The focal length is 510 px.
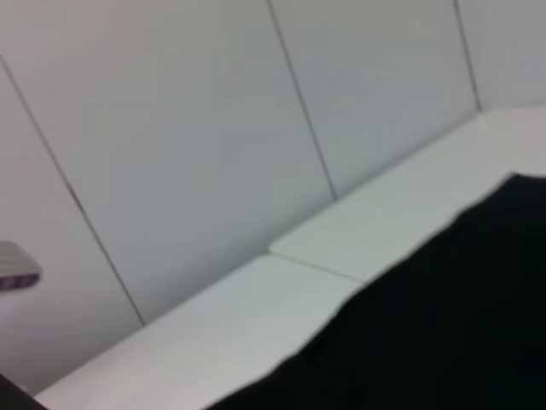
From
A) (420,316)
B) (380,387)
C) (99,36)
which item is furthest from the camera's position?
(99,36)

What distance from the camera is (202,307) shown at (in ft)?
2.39

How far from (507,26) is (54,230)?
33.20 inches

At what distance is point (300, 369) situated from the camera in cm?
50.3

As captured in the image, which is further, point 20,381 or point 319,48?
point 319,48

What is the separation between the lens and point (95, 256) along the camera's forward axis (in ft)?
2.52

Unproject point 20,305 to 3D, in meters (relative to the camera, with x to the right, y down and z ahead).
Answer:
(-0.360, 0.137, 0.730)

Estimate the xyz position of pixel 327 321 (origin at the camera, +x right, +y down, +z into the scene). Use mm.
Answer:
(55, 127, 577)

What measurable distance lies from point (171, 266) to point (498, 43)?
721 mm

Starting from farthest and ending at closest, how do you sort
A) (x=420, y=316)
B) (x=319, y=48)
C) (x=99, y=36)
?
(x=319, y=48), (x=99, y=36), (x=420, y=316)

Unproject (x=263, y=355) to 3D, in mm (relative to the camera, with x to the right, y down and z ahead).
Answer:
(-16, 161, 564)

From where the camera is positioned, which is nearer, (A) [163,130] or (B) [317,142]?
(A) [163,130]

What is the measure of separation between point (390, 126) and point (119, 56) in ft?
1.67

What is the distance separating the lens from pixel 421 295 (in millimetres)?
547

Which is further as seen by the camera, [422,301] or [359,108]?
[359,108]

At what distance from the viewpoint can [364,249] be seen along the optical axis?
706 mm

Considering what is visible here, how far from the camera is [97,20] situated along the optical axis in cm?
71.8

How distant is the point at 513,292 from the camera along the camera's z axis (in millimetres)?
500

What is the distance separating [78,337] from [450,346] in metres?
0.55

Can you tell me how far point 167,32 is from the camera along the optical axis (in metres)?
0.77

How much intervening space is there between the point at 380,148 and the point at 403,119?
0.07 metres

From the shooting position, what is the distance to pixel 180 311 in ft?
2.44

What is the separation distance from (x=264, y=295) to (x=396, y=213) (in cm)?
24.0
